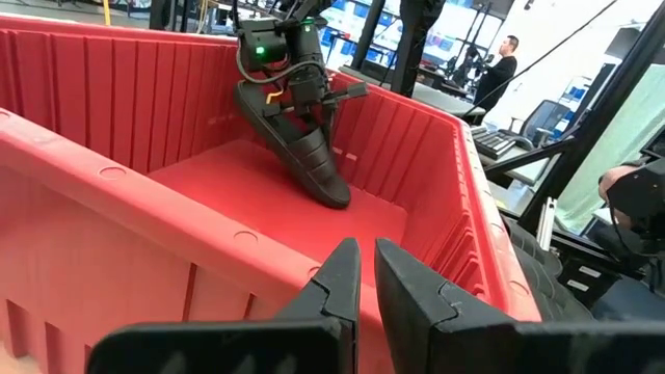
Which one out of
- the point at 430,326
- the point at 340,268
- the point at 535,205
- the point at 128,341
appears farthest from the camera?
the point at 535,205

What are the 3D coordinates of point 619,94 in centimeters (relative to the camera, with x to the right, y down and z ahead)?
(55.3, -18.7, 64.7)

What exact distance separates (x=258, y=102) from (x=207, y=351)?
488 mm

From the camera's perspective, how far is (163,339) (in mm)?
35

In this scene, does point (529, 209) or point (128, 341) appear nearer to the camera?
point (128, 341)

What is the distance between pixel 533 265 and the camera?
0.516 m

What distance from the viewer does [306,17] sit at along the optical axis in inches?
19.56

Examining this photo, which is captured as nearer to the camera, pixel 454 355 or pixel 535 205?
pixel 454 355

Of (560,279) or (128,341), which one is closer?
(128,341)

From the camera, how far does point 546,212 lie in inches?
29.52

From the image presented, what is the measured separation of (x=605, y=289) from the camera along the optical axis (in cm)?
80.2

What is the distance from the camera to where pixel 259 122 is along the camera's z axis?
1.592 feet

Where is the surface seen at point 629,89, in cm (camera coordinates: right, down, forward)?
(56.7, -19.4, 64.2)

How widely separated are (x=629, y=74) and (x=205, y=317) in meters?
0.832

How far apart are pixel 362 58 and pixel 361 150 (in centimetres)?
94.0

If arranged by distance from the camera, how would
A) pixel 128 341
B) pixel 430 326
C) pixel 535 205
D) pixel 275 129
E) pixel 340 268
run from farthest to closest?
pixel 535 205 > pixel 275 129 > pixel 340 268 > pixel 430 326 > pixel 128 341

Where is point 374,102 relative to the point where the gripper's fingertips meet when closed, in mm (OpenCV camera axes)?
(51, -157, 417)

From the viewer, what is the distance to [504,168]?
0.770 meters

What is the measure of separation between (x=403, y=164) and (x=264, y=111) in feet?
0.746

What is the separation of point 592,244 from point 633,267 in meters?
0.094

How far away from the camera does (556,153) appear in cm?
71.3

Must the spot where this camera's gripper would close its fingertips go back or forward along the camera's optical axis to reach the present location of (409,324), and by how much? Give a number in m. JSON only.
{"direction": "back", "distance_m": 0.039}

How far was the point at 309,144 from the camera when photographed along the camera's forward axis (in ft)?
1.582

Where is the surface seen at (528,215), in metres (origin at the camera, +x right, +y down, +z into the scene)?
(0.457, 0.059, 0.791)

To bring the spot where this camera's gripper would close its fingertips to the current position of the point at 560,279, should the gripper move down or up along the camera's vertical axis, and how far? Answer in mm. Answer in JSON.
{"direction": "down", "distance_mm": 199}

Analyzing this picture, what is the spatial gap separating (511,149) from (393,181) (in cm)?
91.5

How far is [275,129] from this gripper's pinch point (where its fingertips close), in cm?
40.5
